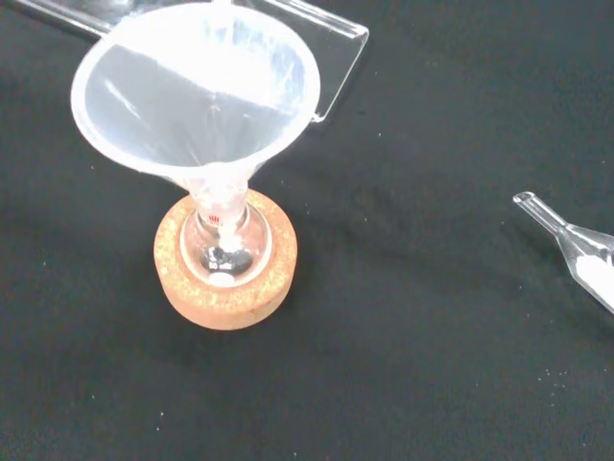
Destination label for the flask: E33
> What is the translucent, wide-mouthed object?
A plastic funnel
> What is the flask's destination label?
E33
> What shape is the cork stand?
It is a round ring.
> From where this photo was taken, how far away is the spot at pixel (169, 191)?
36.9 cm.
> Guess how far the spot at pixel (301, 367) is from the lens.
32.9 cm.
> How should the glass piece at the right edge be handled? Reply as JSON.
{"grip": "gentle", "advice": "Hold it lightly by its wider body and avoid stressing the narrow tip."}
